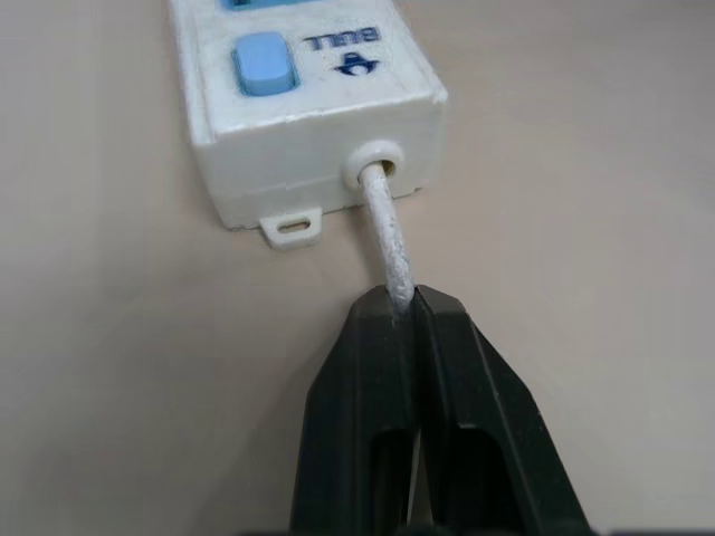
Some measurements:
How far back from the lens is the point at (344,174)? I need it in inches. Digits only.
4
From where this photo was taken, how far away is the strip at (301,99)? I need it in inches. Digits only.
4
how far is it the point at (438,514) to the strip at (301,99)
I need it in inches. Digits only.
3
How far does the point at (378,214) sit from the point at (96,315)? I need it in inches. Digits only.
3
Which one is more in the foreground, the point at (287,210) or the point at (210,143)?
point at (210,143)
